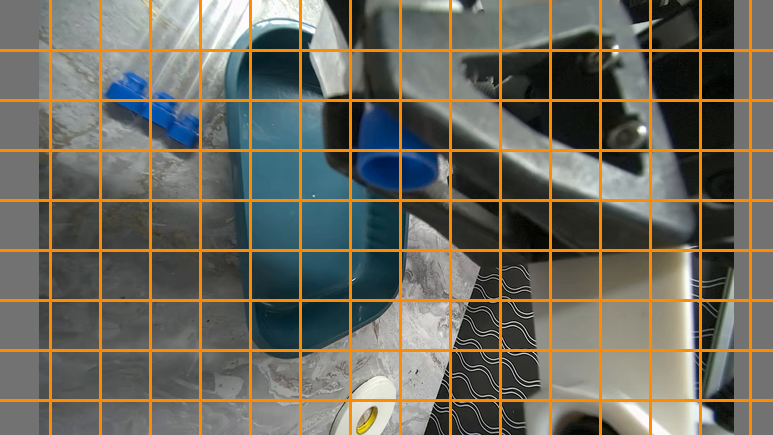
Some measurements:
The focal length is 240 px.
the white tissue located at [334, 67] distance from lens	7 cm
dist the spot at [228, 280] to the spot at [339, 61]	23 cm
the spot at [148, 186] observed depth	17 cm
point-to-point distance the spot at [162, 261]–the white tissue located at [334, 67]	21 cm
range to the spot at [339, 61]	7 cm
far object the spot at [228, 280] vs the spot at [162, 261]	the spot at [228, 280]
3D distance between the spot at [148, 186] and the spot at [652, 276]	28 cm
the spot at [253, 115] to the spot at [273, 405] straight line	29 cm
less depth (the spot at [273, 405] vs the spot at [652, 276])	the spot at [652, 276]
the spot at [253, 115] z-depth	21 cm
